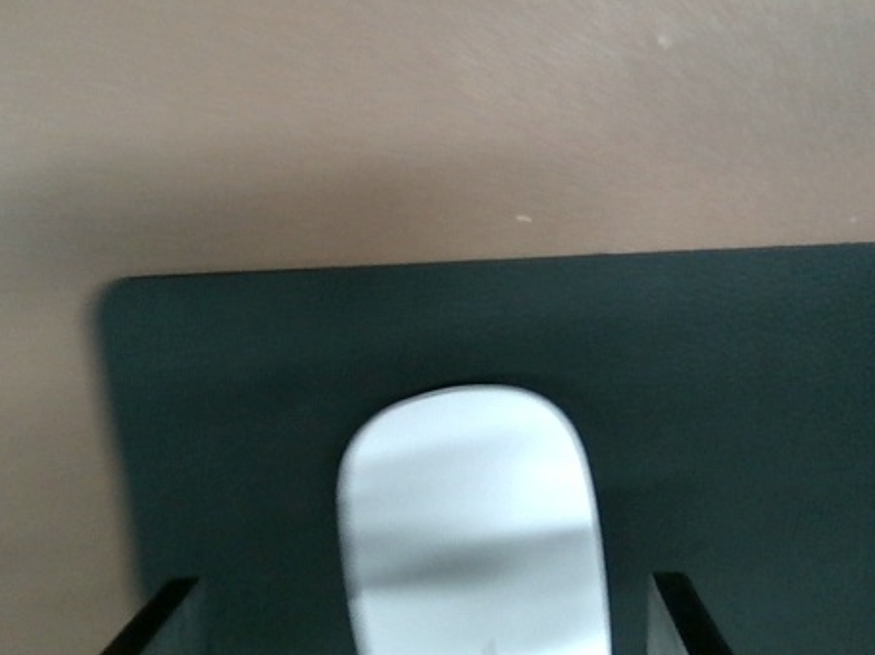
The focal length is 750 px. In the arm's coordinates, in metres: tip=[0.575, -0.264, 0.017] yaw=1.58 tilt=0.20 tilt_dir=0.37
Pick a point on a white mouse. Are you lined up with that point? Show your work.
White mouse: at (470, 557)
Going straight down, the gripper lands at: (431, 570)
Offset right in the image ≈ 0.009 m
Offset up in the image ≈ 0.003 m
Image right, in the arm's axes = (cos(yaw), sin(yaw)) = (cos(1.58), sin(1.58)) = (-0.009, 1.000)
Image up, in the arm's axes = (-sin(yaw), cos(yaw)) = (-1.000, -0.009)
Move = offset right × image right + offset up × image up = 0.009 × (-0.009, 1.000) + 0.003 × (-1.000, -0.009) = (-0.003, 0.009) m
Goal = tip + move = (0.575, -0.264) + (-0.003, 0.009) = (0.572, -0.255) m
Length of the move = √((-0.003)² + 0.009²) = 0.009 m
Lined up (within 0.02 m)? 0.009 < 0.02, so yes
